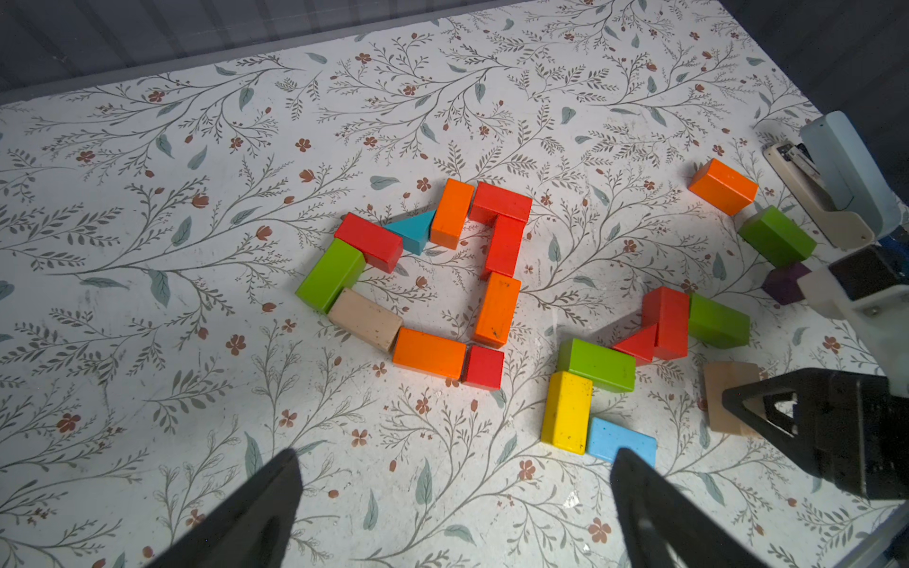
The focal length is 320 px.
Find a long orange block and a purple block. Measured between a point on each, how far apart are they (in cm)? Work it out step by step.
Long orange block: at (452, 209), depth ≈ 31.9 cm
Purple block: at (781, 287), depth ≈ 34.5 cm
Gap across the image ≈ 36.4 cm
Depth gap = 34.5 − 31.9 = 2.6 cm
Total distance = √(gap across the image² + depth gap²) = √(36.4² + 2.6²) = 36.5 cm
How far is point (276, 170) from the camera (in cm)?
34.6
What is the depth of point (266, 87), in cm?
38.1
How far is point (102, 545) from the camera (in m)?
0.230
